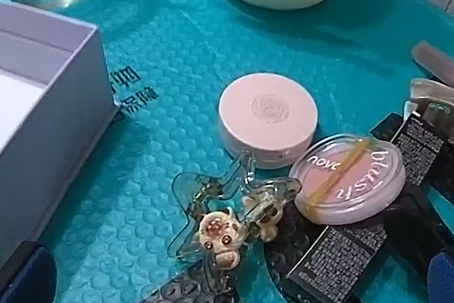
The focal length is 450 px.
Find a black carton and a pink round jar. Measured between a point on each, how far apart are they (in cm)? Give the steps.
Black carton: at (335, 265), depth ~ 17.7 cm
Pink round jar: at (268, 117), depth ~ 22.2 cm
Difference in the image plane ~ 6.6 cm
Depth difference = 22.2 - 17.7 = 4.5 cm
Total distance = sqrt(difference in the image plane**2 + depth difference**2) = sqrt(6.6**2 + 4.5**2) = 8.0 cm
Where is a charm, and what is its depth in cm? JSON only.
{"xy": [228, 220], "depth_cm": 17.2}
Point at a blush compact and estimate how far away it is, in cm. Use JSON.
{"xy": [346, 180], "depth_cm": 19.4}
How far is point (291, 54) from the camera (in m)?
0.282
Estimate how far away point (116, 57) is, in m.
0.274
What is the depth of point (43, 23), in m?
0.216
